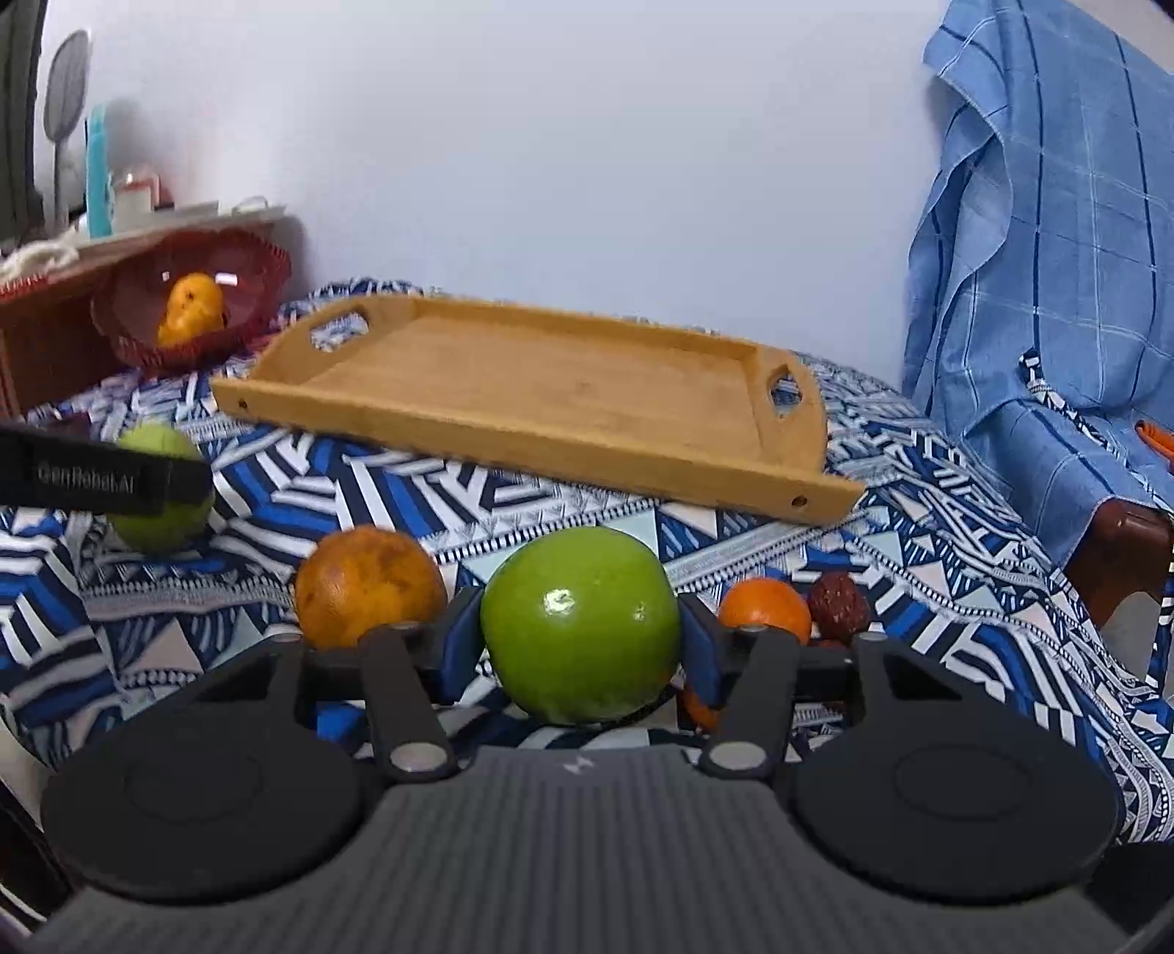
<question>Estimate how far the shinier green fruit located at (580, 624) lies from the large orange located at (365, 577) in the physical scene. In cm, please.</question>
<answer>about 8 cm</answer>
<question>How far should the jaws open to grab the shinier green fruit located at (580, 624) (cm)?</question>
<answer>about 4 cm</answer>
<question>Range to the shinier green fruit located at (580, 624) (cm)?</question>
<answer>about 11 cm</answer>
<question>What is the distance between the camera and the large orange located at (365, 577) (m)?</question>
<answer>about 0.15 m</answer>
